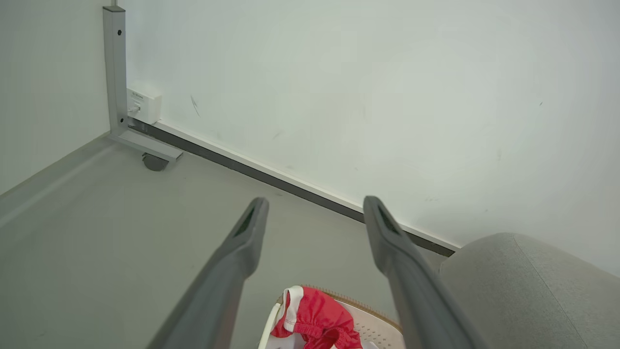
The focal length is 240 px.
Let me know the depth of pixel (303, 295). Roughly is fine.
40 cm
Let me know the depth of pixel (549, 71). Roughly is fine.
55 cm
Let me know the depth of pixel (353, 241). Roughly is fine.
80 cm
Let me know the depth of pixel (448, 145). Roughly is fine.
69 cm
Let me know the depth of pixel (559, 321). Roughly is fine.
40 cm
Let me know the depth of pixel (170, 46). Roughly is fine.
62 cm
